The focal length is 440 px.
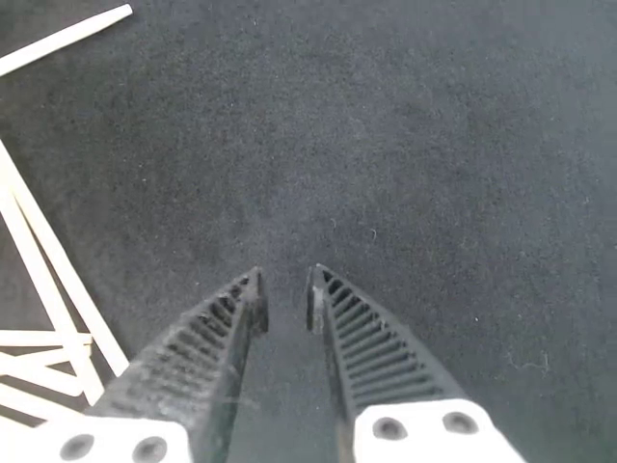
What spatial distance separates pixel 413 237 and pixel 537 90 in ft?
0.34

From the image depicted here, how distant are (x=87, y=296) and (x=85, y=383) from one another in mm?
32

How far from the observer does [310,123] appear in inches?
7.84

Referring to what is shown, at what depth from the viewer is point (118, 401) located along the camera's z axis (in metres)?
0.08

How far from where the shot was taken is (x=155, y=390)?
86 mm

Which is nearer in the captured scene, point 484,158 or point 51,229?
point 51,229

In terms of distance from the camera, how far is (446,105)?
210mm

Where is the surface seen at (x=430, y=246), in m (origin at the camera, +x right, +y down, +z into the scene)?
(0.057, 0.009, 0.195)

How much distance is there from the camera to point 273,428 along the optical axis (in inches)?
6.69

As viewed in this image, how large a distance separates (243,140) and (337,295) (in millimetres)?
99

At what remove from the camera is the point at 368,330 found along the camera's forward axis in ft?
0.34

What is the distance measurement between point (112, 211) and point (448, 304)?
14.7 cm

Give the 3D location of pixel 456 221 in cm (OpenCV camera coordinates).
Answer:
(7.0, -0.2, 19.9)

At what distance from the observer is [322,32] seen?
0.688ft

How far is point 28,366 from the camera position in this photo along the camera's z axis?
160 millimetres

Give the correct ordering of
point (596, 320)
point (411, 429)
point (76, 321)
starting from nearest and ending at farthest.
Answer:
point (411, 429), point (76, 321), point (596, 320)

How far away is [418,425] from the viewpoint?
76 millimetres

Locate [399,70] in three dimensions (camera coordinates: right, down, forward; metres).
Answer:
(0.046, -0.074, 0.211)

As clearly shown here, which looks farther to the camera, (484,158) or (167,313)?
(484,158)

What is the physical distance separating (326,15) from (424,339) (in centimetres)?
15.6

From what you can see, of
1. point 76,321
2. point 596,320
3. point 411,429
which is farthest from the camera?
point 596,320

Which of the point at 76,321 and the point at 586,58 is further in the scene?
the point at 586,58

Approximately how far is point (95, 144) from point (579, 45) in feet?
0.80
